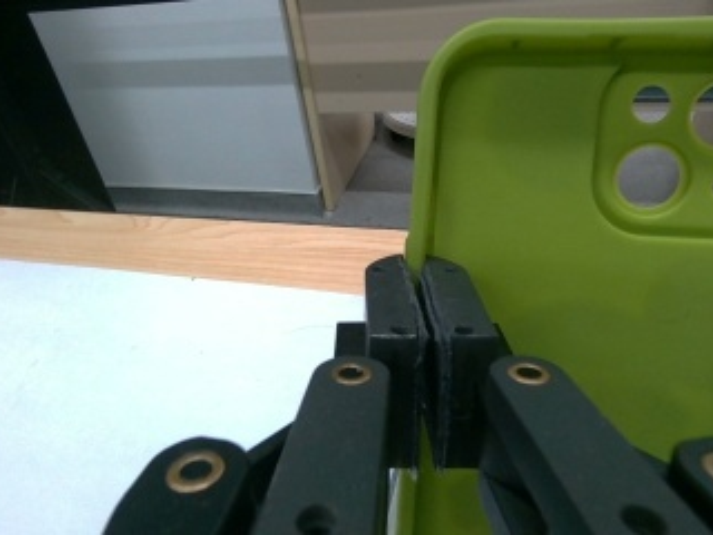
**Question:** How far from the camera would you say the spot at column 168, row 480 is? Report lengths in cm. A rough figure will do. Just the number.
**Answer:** 5

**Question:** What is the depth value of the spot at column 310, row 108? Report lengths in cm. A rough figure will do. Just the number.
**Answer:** 135

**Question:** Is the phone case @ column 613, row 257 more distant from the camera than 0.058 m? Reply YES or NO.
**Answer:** YES

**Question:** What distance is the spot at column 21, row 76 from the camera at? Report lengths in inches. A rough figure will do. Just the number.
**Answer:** 48

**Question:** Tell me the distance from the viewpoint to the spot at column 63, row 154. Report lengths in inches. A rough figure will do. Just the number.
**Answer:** 54

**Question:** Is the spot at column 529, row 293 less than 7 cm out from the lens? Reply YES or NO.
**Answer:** NO

